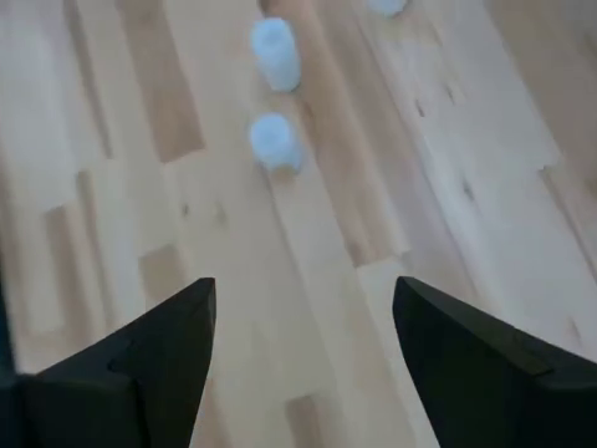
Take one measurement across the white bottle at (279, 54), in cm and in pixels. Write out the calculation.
True size ≈ 3.3 cm
Edge pixels: (257, 61), (296, 49)
Apparent size = √((296 − 257)² + (61 − 49)²) = 41 px
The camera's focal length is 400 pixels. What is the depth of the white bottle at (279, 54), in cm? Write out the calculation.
Depth = focal length × true size ÷ apparent size = 400 × 3.3 ÷ 41 = 32.2 cm
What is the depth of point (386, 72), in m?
0.342
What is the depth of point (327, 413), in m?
0.307
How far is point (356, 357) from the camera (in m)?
0.310
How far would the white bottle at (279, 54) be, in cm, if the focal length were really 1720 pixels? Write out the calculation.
Depth = focal length × true size ÷ apparent size = 1720 × 3.3 ÷ 41 = 138.4 cm
